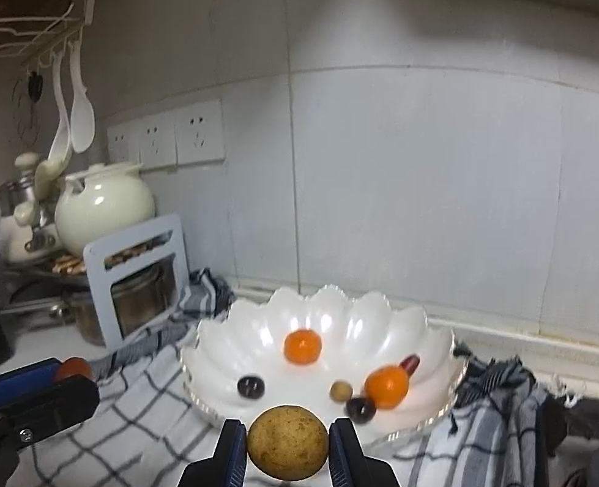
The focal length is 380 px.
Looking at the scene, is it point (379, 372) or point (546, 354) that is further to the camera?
point (546, 354)

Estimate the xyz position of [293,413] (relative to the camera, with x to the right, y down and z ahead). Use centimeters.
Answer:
(-0.2, 5.3, 11.0)

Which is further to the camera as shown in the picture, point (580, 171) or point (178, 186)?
point (178, 186)

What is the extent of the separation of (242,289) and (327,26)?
406mm

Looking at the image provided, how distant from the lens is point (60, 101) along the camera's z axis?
1.647 feet

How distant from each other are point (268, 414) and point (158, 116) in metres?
0.562

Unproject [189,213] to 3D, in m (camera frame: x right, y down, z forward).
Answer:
(-0.175, -0.052, 0.590)

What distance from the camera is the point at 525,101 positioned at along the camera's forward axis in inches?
14.00

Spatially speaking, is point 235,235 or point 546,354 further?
point 235,235

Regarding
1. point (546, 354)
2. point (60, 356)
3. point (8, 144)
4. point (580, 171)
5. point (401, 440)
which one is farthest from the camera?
point (8, 144)

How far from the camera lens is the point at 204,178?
56.1 centimetres

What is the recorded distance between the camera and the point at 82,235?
47.1 centimetres

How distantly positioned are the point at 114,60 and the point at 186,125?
22.7cm

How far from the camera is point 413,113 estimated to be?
41.8cm

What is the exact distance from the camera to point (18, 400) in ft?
0.313

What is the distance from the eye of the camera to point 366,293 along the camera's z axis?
50.4 cm

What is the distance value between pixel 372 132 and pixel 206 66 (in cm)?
26.3

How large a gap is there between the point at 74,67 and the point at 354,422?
620mm

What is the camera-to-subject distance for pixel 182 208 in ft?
1.946

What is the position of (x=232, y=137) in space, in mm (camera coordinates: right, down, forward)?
(-94, -155, 523)

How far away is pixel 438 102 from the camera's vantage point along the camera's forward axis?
15.81 inches

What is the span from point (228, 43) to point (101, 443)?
1.740 ft

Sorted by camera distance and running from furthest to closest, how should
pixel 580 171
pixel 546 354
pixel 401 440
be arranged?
pixel 546 354 → pixel 580 171 → pixel 401 440
